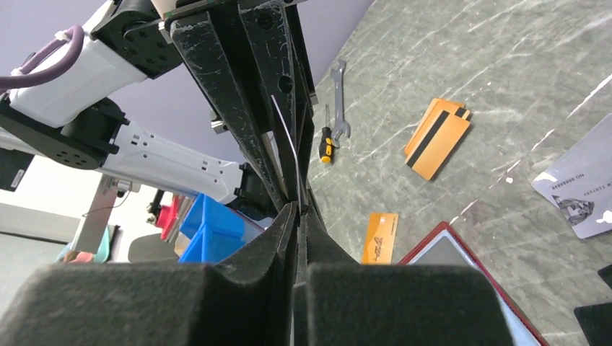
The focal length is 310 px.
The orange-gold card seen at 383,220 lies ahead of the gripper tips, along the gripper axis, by 151 mm.
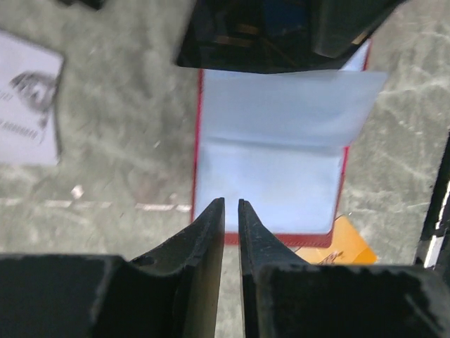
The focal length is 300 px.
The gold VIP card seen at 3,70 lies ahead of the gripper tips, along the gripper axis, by 66 mm.
